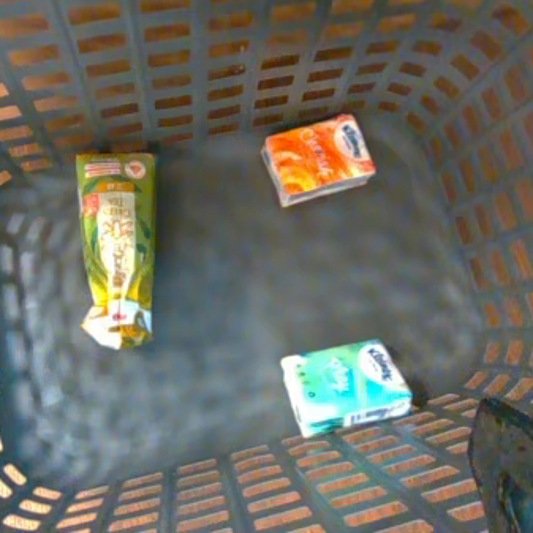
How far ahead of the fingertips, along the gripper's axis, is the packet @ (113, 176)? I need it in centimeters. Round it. 27 centimeters
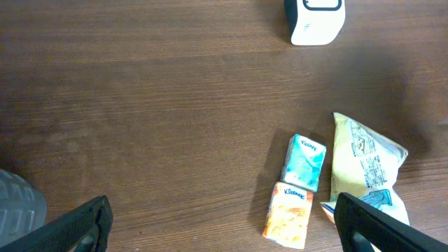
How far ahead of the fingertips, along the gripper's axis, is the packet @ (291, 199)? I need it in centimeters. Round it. 17 centimeters
